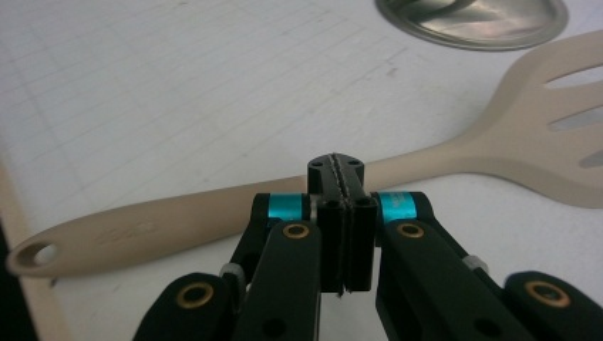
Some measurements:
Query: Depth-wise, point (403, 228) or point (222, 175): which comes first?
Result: Point (403, 228)
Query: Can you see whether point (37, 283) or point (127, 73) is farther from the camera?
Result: Point (127, 73)
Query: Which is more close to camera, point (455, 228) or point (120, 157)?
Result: Point (455, 228)
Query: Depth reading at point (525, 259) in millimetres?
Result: About 123 mm
